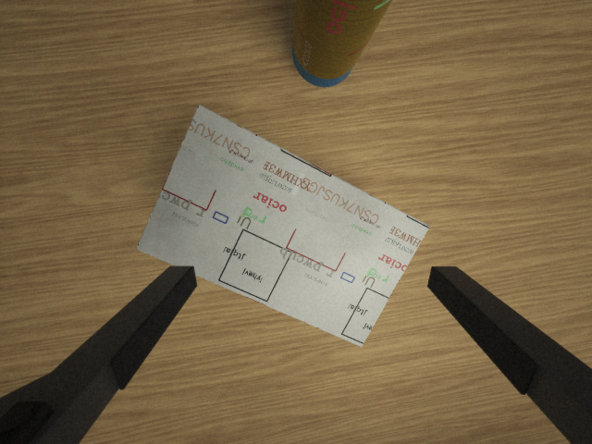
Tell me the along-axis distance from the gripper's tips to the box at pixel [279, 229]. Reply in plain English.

For the fingertips to be even with the box, the arm must advance 42 millimetres.

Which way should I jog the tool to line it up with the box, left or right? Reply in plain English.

To grasp the box, the jaws have to slide left.

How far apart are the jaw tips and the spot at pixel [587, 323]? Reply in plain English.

The straight-line distance between the gripper tips and the spot at pixel [587, 323] is 364 millimetres.

